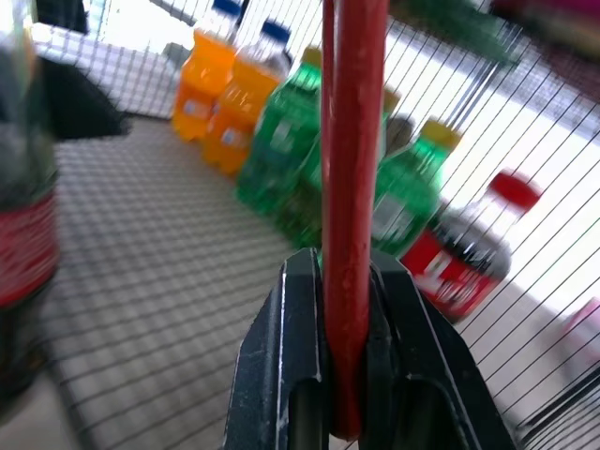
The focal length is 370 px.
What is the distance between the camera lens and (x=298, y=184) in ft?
1.140

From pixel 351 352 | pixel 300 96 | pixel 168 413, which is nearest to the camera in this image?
pixel 351 352

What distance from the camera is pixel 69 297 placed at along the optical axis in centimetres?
21.0

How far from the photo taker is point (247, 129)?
390 millimetres

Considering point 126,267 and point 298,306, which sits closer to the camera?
point 298,306

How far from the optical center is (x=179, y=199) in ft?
1.116

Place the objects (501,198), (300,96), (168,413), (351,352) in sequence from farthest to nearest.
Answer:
(300,96)
(501,198)
(168,413)
(351,352)

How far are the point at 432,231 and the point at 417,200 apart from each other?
3.1 cm

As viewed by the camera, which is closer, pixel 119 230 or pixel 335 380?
pixel 335 380

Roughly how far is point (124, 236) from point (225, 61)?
23.2cm

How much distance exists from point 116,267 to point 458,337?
0.231 m

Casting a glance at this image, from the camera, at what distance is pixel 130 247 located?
0.864ft

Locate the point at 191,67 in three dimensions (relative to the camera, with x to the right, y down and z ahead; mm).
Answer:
(-113, -171, 400)

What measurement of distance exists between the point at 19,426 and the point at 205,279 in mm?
134

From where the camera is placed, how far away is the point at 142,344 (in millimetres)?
207

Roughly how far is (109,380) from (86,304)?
0.050 metres

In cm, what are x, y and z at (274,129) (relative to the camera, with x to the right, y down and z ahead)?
(-2.0, -8.7, 34.0)

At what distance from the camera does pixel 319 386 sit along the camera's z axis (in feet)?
0.180

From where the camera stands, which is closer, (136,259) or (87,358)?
(87,358)

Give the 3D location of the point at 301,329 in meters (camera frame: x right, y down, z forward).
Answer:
(0.001, 0.018, 0.062)

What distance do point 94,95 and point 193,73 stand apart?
0.298 meters

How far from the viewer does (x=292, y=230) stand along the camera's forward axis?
36.3 centimetres

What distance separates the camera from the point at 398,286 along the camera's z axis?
0.237 feet
